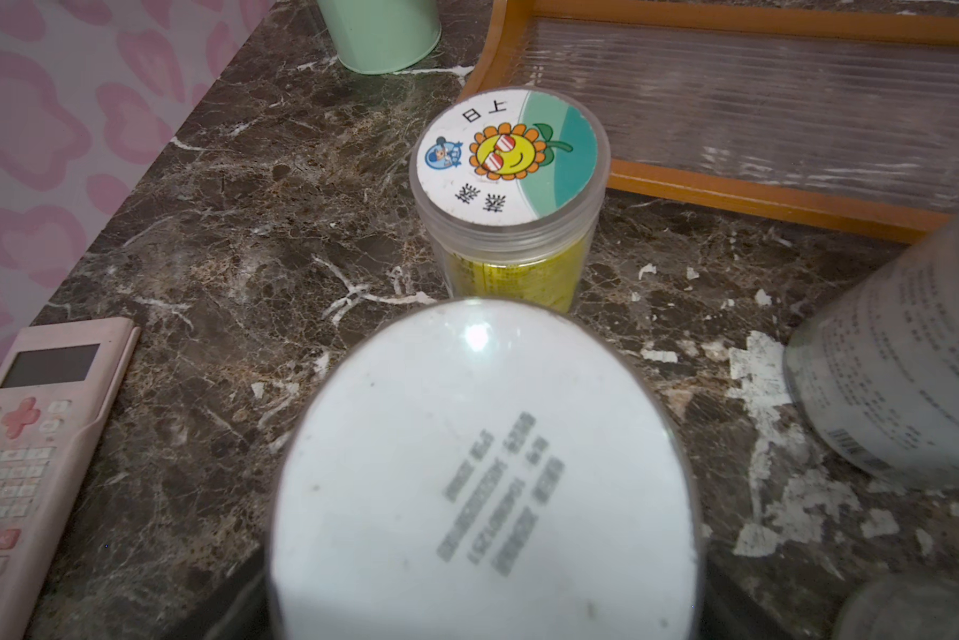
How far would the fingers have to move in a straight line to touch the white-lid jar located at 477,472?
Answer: 3.7 centimeters.
